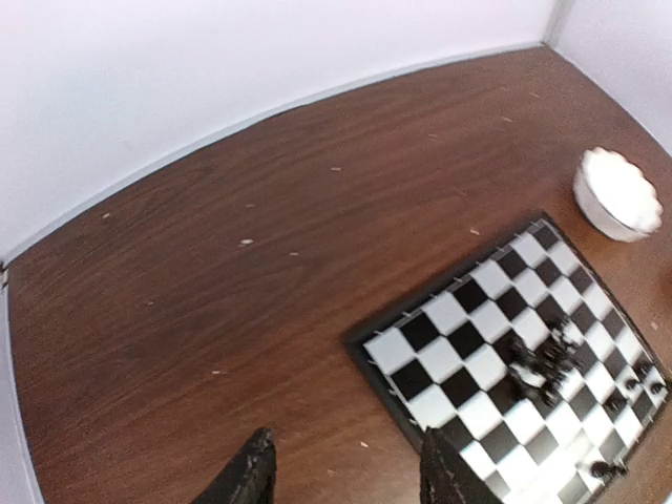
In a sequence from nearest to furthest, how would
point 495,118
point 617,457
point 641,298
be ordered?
point 617,457, point 641,298, point 495,118

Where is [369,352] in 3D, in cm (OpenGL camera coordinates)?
(2.1, -7.9, -30.5)

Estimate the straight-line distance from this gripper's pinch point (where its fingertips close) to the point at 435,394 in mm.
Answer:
217

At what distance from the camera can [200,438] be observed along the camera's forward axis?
282 millimetres

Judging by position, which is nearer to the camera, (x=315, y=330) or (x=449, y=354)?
(x=449, y=354)

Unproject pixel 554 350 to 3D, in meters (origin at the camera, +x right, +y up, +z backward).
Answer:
(0.202, -0.085, -0.295)

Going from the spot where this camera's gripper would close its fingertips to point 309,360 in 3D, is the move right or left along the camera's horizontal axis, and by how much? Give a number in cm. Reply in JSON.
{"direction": "left", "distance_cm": 3.5}

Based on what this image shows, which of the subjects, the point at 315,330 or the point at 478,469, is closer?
the point at 478,469

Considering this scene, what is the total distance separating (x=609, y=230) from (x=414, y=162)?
27.0 centimetres

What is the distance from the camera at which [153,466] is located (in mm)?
266

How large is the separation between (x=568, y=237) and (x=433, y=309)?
197mm

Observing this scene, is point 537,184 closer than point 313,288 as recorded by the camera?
No

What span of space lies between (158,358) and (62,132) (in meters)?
0.309

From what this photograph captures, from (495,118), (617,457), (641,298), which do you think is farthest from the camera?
(495,118)

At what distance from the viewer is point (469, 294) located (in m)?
0.327

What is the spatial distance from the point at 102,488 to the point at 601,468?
1.612 ft

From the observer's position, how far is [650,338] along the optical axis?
31.5 cm

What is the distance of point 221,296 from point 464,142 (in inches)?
14.20

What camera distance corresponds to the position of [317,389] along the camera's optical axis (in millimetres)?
305

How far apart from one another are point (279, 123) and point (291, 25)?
0.137 metres

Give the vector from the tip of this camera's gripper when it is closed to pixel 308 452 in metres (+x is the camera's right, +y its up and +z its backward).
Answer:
(-0.034, -0.113, -0.187)

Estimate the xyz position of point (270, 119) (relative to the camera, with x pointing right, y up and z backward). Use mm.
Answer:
(-105, 200, -459)

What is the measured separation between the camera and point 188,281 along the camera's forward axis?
13.84 inches

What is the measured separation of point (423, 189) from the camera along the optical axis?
402mm

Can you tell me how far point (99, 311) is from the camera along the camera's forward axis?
0.335 m

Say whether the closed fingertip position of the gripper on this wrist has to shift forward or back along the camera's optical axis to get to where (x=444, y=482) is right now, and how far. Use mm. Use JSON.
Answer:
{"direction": "back", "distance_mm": 26}

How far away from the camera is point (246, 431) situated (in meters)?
0.287
